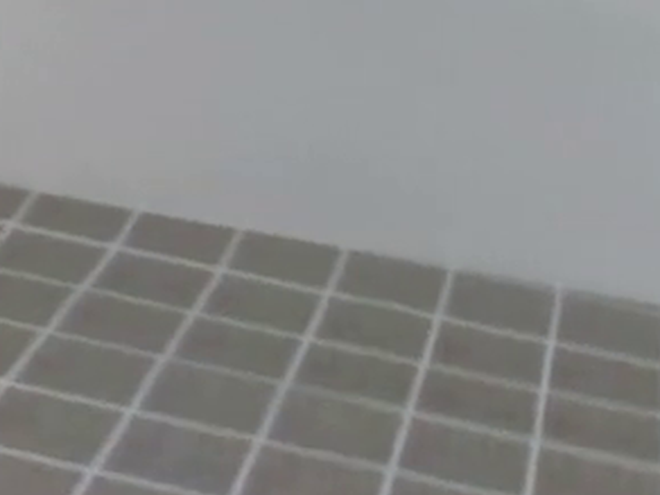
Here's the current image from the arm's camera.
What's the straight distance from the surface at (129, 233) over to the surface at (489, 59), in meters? 0.151 m
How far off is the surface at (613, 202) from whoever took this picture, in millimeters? 482 mm
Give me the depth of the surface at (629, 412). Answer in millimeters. 452 mm
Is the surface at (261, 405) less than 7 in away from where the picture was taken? no
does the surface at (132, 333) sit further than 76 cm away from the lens no
